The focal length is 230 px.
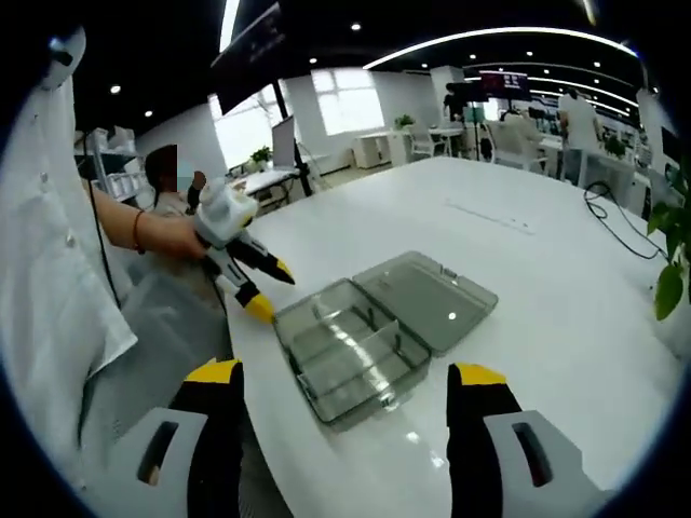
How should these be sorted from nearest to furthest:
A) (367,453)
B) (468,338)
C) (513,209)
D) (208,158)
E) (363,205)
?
(367,453) → (468,338) → (513,209) → (363,205) → (208,158)

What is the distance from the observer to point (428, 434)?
15.5 cm

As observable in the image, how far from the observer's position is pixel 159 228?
0.775ft

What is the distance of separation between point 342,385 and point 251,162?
11.107 feet

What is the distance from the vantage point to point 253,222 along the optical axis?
0.775 metres

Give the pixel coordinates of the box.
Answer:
[351,351]

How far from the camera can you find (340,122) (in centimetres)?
446.1

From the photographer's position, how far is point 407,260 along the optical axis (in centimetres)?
33.9

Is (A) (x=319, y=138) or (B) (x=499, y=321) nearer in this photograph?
(B) (x=499, y=321)

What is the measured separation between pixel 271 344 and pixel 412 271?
0.736ft

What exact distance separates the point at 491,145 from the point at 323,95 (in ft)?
13.429

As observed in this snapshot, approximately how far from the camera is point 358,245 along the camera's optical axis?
465mm

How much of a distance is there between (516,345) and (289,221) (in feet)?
2.115

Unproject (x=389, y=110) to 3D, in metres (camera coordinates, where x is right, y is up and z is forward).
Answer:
(1.060, 3.808, 4.678)

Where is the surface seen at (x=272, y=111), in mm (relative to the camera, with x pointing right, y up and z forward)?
(-1538, 3180, 3819)

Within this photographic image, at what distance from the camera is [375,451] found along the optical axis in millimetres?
153

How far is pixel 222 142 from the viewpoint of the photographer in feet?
12.235

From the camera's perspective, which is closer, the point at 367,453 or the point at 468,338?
the point at 367,453
